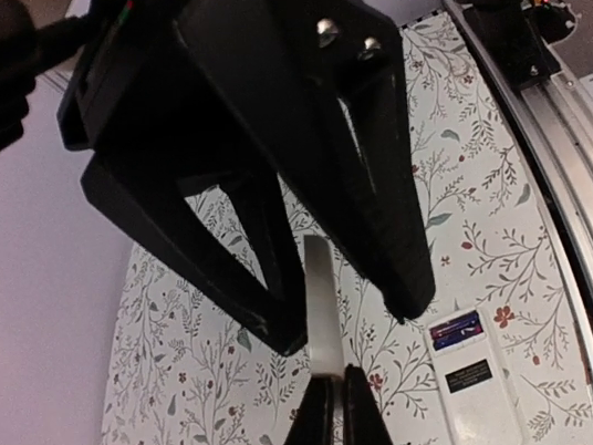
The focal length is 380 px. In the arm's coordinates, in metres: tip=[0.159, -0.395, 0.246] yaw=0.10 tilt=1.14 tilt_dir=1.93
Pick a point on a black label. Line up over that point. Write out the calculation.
Black label: pixel (476, 373)
Spot straight below the gripper: (478, 402)
Gap right in the image ≈ 0.000 m
Gap up in the image ≈ 0.024 m
Image right, in the arm's axes = (cos(yaw), sin(yaw)) = (cos(0.10), sin(0.10)) = (0.995, 0.100)
Image up, in the arm's axes = (-sin(yaw), cos(yaw)) = (-0.100, 0.995)
Move = gap right × image right + gap up × image up = 0.000 × (0.995, 0.100) + 0.024 × (-0.100, 0.995) = (-0.002, 0.024) m
Target = tip + move = (0.159, -0.395) + (-0.002, 0.024) = (0.157, -0.371) m
Length of the move = √((-0.002)² + 0.024²) = 0.024 m
Lined up before moving (within 0.02 m)? 0.024 ≥ 0.02, so no
